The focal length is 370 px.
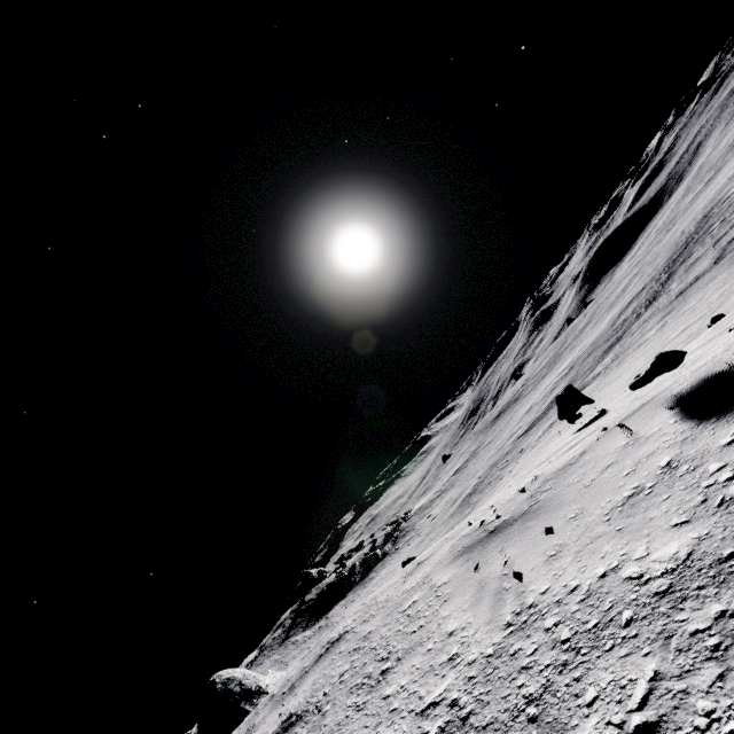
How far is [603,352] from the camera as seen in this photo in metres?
20.7

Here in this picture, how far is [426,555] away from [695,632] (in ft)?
13.1

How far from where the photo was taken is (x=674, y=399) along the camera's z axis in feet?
9.60

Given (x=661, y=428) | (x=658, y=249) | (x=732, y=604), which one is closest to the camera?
(x=732, y=604)

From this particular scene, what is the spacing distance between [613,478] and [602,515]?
450 millimetres

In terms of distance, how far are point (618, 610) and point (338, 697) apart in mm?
2296

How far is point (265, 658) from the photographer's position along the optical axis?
3284cm

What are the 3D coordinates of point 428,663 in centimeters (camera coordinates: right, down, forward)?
(36, 176, 217)

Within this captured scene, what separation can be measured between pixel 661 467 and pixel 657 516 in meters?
0.52

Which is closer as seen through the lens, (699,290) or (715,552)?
(715,552)

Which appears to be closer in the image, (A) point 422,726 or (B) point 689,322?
(A) point 422,726

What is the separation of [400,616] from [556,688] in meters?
2.22

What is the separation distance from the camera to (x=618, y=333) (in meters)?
21.0

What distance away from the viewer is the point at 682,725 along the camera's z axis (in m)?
0.94

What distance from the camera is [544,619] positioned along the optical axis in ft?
5.67

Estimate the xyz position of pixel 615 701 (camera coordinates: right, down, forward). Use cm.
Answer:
(76, 103, 113)

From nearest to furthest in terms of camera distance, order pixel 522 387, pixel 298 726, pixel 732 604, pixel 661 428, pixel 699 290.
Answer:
pixel 732 604 < pixel 661 428 < pixel 298 726 < pixel 699 290 < pixel 522 387

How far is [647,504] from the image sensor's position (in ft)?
6.35

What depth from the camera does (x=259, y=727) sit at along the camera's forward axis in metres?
3.71

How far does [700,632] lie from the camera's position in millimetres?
1121

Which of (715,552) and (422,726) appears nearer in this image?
(715,552)

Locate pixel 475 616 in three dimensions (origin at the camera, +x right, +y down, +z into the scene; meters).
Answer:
(0.66, 1.53, 2.25)

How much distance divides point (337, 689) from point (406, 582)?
55.8 inches
